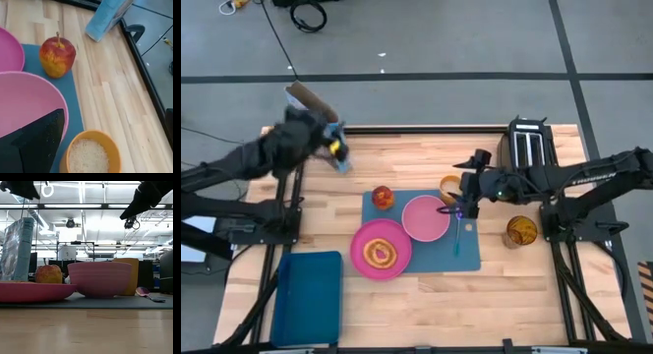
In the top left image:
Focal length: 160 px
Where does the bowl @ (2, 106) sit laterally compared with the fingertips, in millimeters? 181 mm left.
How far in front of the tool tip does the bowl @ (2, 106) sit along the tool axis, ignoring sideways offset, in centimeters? 14.0 cm.
